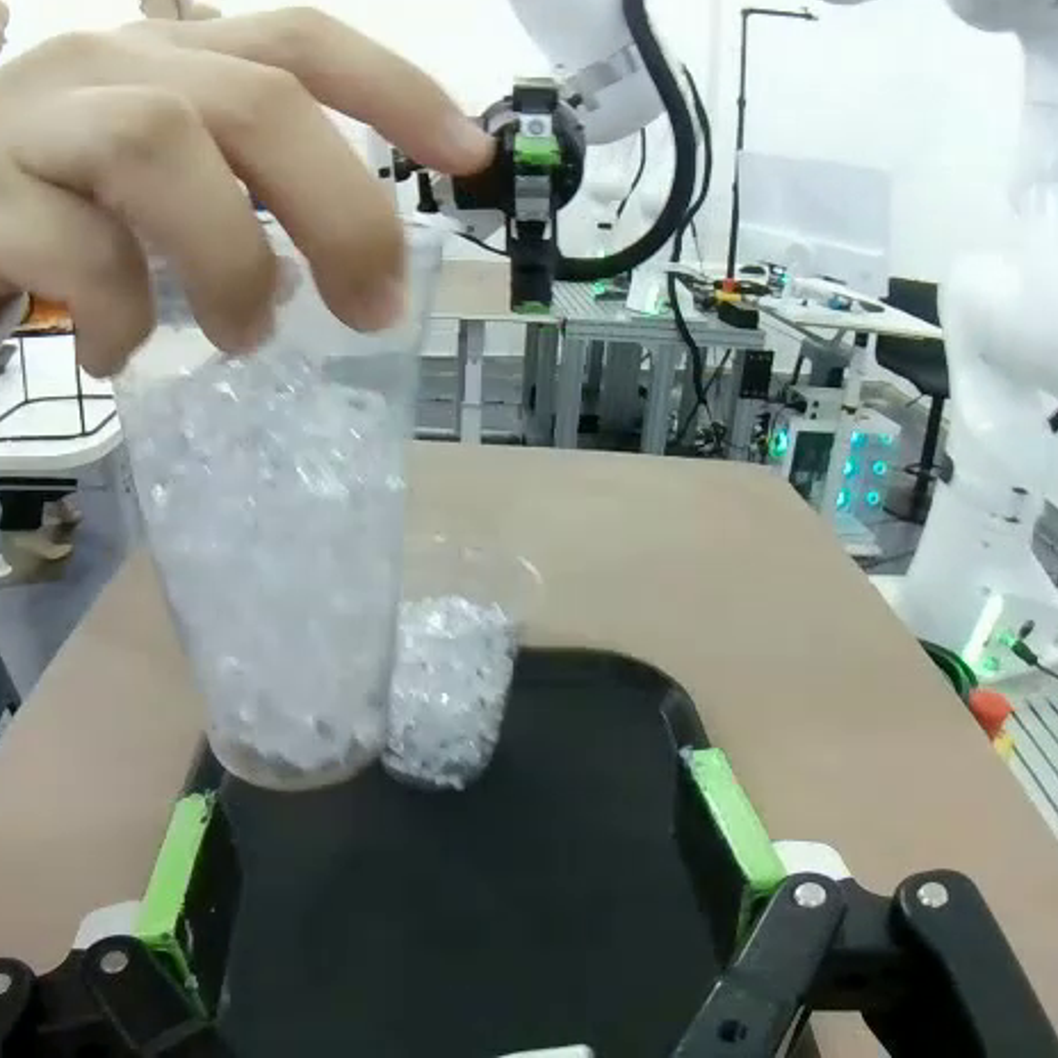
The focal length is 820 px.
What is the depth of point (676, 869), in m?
0.36
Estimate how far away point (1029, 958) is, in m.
0.29
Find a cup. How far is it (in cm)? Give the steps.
Pixel: (443, 726)
Edges: (449, 788), (476, 548)
Apparent span = √((476 - 449)² + (788 - 548)²) = 242 px
Real span ≈ 12.0 cm
Depth = focal length · real span / apparent span = 820 · 12.0 / 242 = 40.7 cm
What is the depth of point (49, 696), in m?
0.44
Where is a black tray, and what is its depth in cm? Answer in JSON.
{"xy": [509, 915], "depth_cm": 33.2}
